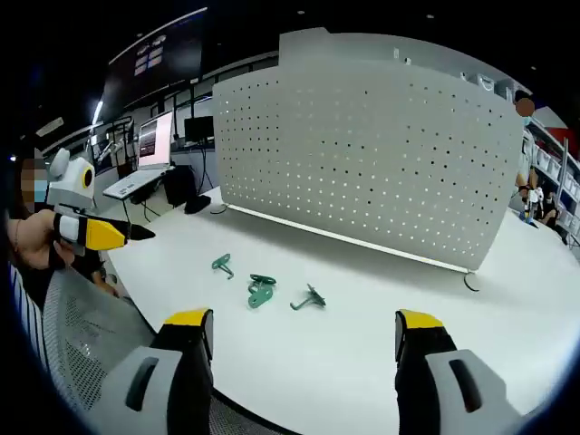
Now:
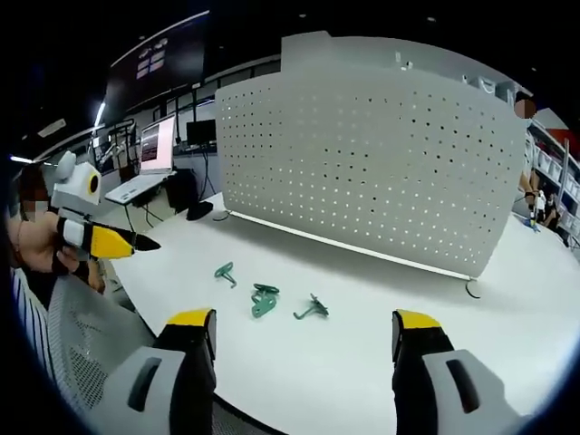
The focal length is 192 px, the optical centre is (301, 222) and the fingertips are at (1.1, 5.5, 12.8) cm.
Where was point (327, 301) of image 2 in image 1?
[324, 292]
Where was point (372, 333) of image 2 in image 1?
[370, 326]
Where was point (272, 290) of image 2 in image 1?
[269, 281]
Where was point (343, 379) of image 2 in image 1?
[341, 372]
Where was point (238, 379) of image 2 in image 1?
[236, 373]
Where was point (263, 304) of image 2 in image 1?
[259, 294]
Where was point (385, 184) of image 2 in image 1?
[382, 175]
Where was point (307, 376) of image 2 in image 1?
[304, 368]
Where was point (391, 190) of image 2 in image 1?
[388, 182]
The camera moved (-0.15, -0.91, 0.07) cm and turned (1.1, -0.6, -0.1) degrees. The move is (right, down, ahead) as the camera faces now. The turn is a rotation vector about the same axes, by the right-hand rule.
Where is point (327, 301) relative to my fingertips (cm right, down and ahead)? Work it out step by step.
Same point in image 1: (324, 292)
Lens distortion: small
Without the rotation = (324, 292) rotated by (-1.1, 0.6, 0.1) degrees = (326, 296)
Parallax in y = 296 - 301 = -5 px, too small to triangulate
Depth ~ 29.0 cm
Right of the camera ~ 4.3 cm
Down from the camera ~ 12.7 cm
From the fingertips = (right, down, depth) - fingertips = (4.3, 12.7, 29.0) - (1.1, 5.5, 12.8) = (3.2, 7.2, 16.2) cm
If I closed now, would that point be between the fingertips? no
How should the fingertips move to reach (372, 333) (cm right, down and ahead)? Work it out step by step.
Same point in image 1: (370, 326)
Lens distortion: too large to triangulate
Depth ~ 23.1 cm
Right of the camera ~ 10.2 cm
Down from the camera ~ 16.1 cm
From the fingertips = (right, down, depth) - fingertips = (10.2, 16.1, 23.1) - (1.1, 5.5, 12.8) = (9.1, 10.6, 10.3) cm
If I closed now, would that point be between the fingertips? no
